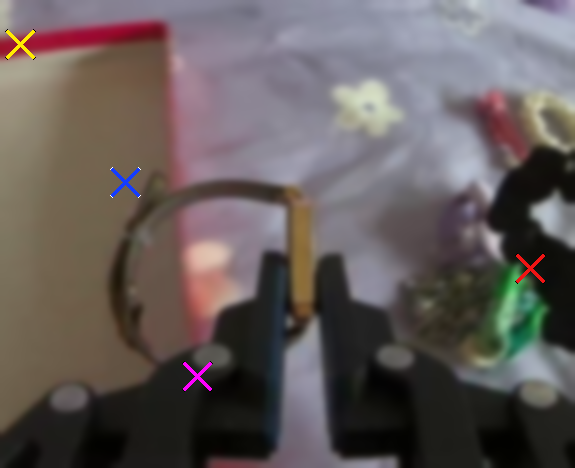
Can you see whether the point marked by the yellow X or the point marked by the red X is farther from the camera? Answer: The point marked by the yellow X is the more distant one.
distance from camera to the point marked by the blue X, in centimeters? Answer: About 23.1 cm from the camera.
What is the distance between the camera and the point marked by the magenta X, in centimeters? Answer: 8.0 cm from the camera.
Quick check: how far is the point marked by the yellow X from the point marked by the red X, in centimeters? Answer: Straight line: 30.0 cm.
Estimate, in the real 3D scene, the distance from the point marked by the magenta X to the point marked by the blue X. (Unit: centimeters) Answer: Best guess: 17.3 cm.
